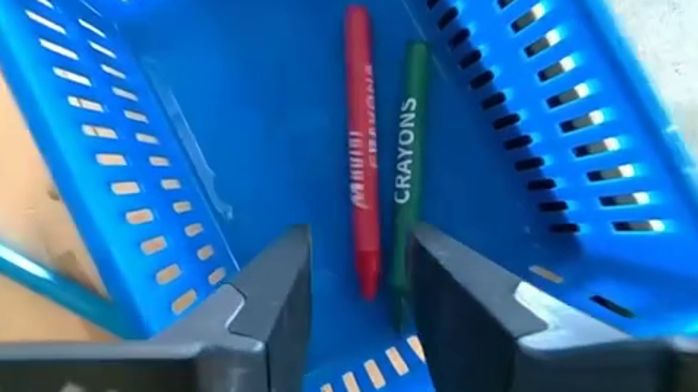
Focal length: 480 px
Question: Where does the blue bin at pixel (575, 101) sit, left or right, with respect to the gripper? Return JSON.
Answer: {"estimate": "right"}

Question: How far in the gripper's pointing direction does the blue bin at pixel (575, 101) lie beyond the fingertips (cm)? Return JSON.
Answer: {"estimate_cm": 1.3}

